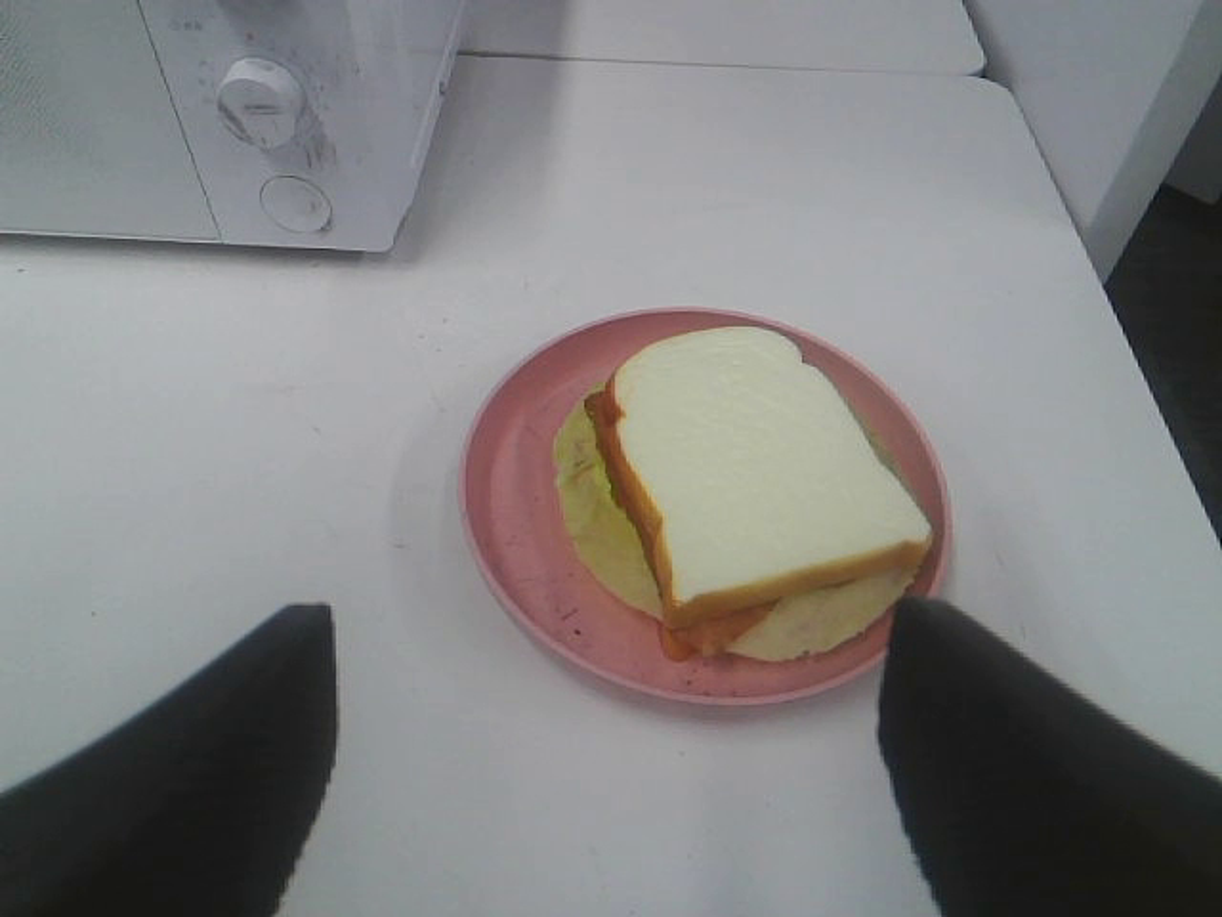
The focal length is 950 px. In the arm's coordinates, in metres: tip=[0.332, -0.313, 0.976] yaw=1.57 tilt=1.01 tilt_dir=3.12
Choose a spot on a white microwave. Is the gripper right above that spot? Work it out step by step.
White microwave: at (235, 123)
Where the gripper would land: below the image
Gap right in the image ≈ -0.164 m
Gap up in the image ≈ 0.337 m
Image right, in the arm's axes = (cos(yaw), sin(yaw)) = (cos(1.57), sin(1.57)) = (0.001, 1.000)
Image up, in the arm's axes = (-sin(yaw), cos(yaw)) = (-1.000, 0.001)
Move = gap right × image right + gap up × image up = -0.164 × (0.001, 1.000) + 0.337 × (-1.000, 0.001) = (-0.337, -0.164) m
New position = tip + move = (0.332, -0.313) + (-0.337, -0.164) = (-0.005, -0.477) m
Length of the move = √((-0.337)² + (-0.164)²) = 0.375 m
Lined up (within 0.02 m)? 0.375 ≥ 0.02, so no
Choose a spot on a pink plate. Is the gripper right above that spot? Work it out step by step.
Pink plate: at (531, 568)
Where the gripper would land: below the image
Gap right in the image ≈ -0.020 m
Gap up in the image ≈ 0.145 m
Image right, in the arm's axes = (cos(yaw), sin(yaw)) = (cos(1.57), sin(1.57)) = (0.001, 1.000)
Image up, in the arm's axes = (-sin(yaw), cos(yaw)) = (-1.000, 0.001)
Move = gap right × image right + gap up × image up = -0.020 × (0.001, 1.000) + 0.145 × (-1.000, 0.001) = (-0.145, -0.020) m
New position = tip + move = (0.332, -0.313) + (-0.145, -0.020) = (0.187, -0.333) m
Length of the move = √((-0.145)² + (-0.020)²) = 0.146 m
Lined up (within 0.02 m)? 0.146 ≥ 0.02, so no
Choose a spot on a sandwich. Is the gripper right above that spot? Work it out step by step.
Sandwich: at (732, 505)
Where the gripper would land: below the image
Gap right in the image ≈ 0.058 m
Gap up in the image ≈ 0.147 m
Image right, in the arm's axes = (cos(yaw), sin(yaw)) = (cos(1.57), sin(1.57)) = (0.001, 1.000)
Image up, in the arm's axes = (-sin(yaw), cos(yaw)) = (-1.000, 0.001)
Move = gap right × image right + gap up × image up = 0.058 × (0.001, 1.000) + 0.147 × (-1.000, 0.001) = (-0.147, 0.058) m
New position = tip + move = (0.332, -0.313) + (-0.147, 0.058) = (0.185, -0.255) m
Length of the move = √((-0.147)² + 0.058²) = 0.158 m
Lined up (within 0.02 m)? 0.158 ≥ 0.02, so no
